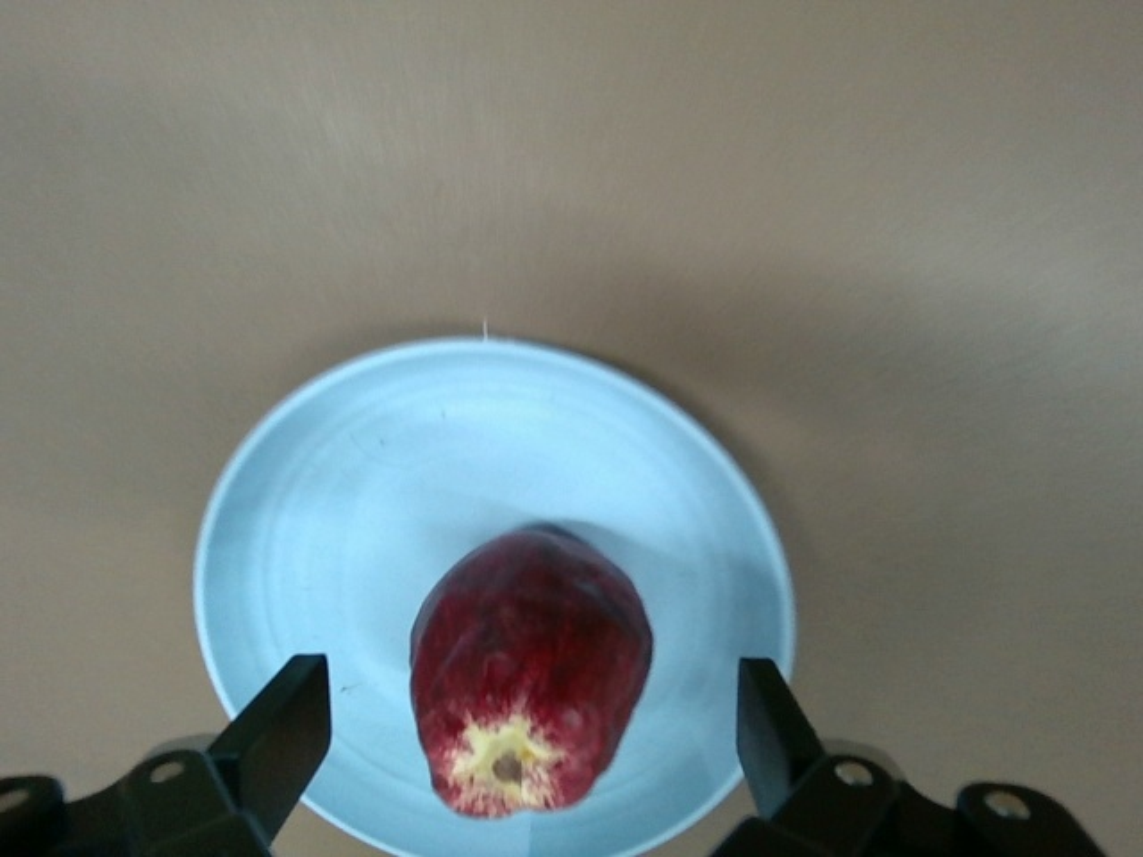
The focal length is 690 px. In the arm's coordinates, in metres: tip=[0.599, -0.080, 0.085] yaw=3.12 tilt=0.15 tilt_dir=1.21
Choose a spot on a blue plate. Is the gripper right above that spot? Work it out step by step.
Blue plate: pixel (438, 445)
Going straight down, the gripper lands at: (536, 682)
Gap right in the image ≈ -0.039 m
Gap up in the image ≈ 0.043 m
Image right, in the arm's axes = (cos(yaw), sin(yaw)) = (cos(3.12), sin(3.12)) = (-1.000, 0.022)
Image up, in the arm's axes = (-sin(yaw), cos(yaw)) = (-0.022, -1.000)
Move = gap right × image right + gap up × image up = -0.039 × (-1.000, 0.022) + 0.043 × (-0.022, -1.000) = (0.038, -0.044) m
Target = tip + move = (0.599, -0.080) + (0.038, -0.044) = (0.637, -0.124) m
Length of the move = √(0.038² + (-0.044)²) = 0.058 m
Lined up (within 0.02 m)? 0.058 ≥ 0.02, so no
